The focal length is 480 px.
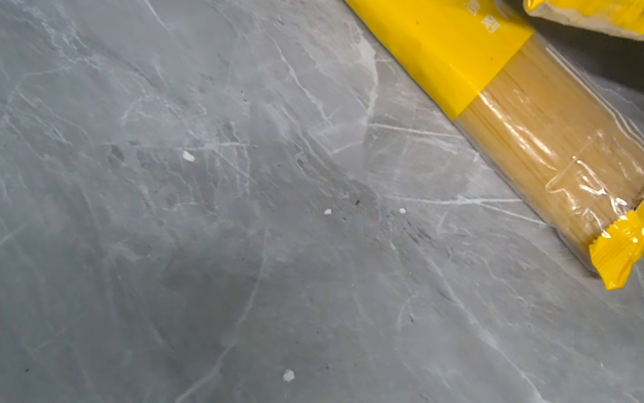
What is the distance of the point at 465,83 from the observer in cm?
24.8

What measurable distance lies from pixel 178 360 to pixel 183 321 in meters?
0.015

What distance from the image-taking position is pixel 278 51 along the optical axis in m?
0.260

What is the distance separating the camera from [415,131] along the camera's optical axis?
263mm

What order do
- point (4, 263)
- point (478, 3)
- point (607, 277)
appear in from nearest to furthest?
point (4, 263)
point (607, 277)
point (478, 3)

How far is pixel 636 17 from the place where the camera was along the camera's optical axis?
0.660ft

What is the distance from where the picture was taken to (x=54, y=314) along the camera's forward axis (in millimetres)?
197

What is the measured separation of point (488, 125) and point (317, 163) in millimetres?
93

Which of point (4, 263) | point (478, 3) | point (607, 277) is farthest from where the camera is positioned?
point (478, 3)

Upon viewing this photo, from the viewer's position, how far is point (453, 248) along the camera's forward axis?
24.3 centimetres

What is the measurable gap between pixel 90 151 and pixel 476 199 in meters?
0.191

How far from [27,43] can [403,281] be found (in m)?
0.202

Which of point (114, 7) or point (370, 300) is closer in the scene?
point (370, 300)

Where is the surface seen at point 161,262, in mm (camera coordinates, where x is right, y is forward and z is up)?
(-68, 212, -25)

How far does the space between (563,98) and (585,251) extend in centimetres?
7.7

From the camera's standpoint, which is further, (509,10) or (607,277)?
(509,10)

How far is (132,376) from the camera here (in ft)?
0.641

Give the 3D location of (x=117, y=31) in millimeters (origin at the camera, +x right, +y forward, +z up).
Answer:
(-98, 243, 77)

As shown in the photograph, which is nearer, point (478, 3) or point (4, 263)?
point (4, 263)

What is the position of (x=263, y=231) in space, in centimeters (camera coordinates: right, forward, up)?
(-2.7, 22.5, -1.3)

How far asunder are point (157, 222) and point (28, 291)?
0.053m

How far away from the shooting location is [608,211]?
0.780 feet

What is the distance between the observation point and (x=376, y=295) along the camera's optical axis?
227 millimetres
